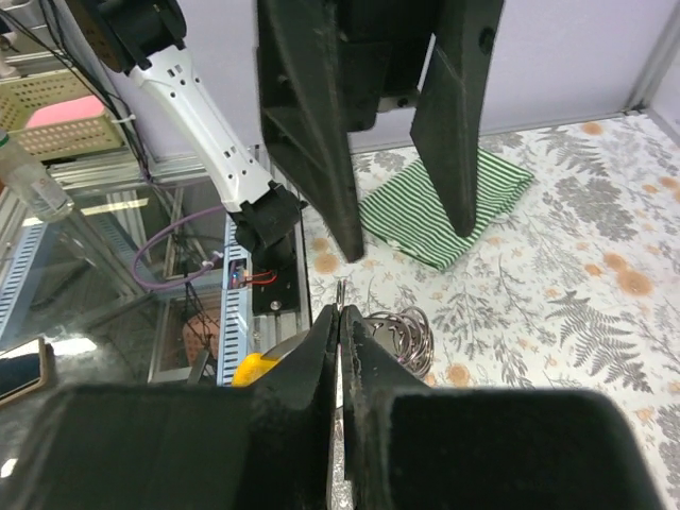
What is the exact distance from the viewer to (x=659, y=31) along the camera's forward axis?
0.759 metres

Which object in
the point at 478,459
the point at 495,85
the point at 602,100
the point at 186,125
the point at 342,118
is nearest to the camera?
the point at 478,459

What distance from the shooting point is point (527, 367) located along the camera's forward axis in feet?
1.748

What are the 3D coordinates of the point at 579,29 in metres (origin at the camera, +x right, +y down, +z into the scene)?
(0.423, -0.414, 0.737)

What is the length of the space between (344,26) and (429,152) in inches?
2.67

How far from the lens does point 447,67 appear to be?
17.2 cm

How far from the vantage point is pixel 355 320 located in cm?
12.4

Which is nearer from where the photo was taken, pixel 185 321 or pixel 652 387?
pixel 652 387

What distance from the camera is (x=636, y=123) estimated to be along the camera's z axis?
2.633 ft

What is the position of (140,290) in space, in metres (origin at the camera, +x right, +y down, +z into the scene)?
(-0.322, 0.049, 0.657)

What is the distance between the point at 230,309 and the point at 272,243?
4.95 inches

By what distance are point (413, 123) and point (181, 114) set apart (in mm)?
353

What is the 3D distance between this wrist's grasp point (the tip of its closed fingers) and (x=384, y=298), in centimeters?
46.7

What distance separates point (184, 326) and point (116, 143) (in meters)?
0.488

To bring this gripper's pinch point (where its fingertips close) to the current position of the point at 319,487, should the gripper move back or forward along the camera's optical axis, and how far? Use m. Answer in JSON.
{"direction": "back", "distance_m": 0.083}

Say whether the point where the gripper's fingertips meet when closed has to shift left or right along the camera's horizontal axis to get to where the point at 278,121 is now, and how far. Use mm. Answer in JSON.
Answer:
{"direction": "left", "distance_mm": 28}

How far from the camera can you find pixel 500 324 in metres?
0.571

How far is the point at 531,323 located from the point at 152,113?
2.397 feet

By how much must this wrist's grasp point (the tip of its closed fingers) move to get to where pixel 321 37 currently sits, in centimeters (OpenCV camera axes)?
(-0.7, -9.9, 0.0)

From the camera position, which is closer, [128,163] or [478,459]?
[478,459]

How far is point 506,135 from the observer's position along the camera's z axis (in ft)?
2.654

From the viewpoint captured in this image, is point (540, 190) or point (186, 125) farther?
point (540, 190)

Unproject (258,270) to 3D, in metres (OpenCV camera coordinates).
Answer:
(-0.132, 0.016, 0.645)

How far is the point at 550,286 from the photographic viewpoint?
1.971 feet

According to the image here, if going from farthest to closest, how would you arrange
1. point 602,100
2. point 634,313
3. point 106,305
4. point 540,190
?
point 602,100 → point 540,190 → point 106,305 → point 634,313

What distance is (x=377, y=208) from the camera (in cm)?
70.3

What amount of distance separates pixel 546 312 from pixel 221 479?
0.621 m
